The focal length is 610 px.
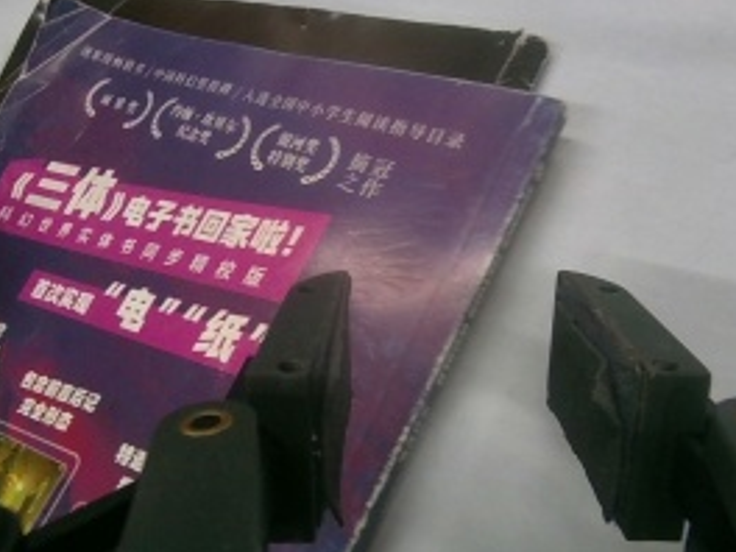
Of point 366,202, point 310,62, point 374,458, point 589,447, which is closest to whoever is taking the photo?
point 589,447

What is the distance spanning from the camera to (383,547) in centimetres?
12.1

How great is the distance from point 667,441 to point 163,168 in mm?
148

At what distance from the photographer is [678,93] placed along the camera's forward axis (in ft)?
0.427

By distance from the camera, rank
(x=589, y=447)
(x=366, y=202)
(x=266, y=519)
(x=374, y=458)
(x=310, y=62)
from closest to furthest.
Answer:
1. (x=266, y=519)
2. (x=589, y=447)
3. (x=374, y=458)
4. (x=366, y=202)
5. (x=310, y=62)

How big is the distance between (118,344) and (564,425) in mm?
110

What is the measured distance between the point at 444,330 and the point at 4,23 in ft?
0.894

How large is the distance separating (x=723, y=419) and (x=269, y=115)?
5.19 inches

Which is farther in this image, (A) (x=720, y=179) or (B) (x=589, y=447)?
(A) (x=720, y=179)

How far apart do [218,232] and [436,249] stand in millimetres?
60

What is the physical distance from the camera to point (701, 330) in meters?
0.111

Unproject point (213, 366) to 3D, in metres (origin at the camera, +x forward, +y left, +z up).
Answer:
(0.140, 0.035, -0.021)

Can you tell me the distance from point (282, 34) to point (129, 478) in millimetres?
132

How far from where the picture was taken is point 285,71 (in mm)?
167

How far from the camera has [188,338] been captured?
0.479 ft

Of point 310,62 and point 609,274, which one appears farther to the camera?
point 310,62

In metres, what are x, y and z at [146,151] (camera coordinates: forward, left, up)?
(0.179, 0.064, 0.036)

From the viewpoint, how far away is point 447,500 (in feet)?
0.392

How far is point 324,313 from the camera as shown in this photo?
87 millimetres

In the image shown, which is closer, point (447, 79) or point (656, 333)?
point (656, 333)

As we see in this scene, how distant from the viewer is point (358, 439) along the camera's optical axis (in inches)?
4.68

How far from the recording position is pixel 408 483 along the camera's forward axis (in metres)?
0.124

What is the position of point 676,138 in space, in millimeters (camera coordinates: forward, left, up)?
(127, -66, 30)
